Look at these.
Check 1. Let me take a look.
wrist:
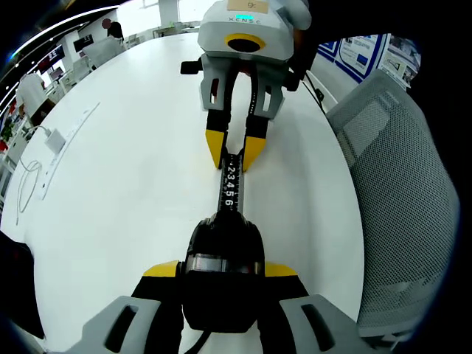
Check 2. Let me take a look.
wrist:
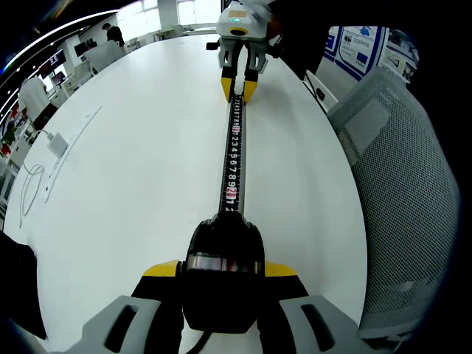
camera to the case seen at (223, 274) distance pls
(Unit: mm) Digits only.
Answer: 70
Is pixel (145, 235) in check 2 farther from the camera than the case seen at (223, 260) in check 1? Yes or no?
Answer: yes
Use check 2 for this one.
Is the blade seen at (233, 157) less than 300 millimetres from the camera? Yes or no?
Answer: yes
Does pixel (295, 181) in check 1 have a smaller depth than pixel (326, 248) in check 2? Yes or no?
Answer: no
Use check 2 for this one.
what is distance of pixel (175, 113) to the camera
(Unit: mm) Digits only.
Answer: 247
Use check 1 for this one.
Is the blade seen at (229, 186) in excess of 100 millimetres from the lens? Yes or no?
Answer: yes
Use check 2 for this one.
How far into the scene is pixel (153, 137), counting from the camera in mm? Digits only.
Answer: 219
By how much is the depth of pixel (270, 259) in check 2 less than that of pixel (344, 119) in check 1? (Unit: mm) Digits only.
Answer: 104
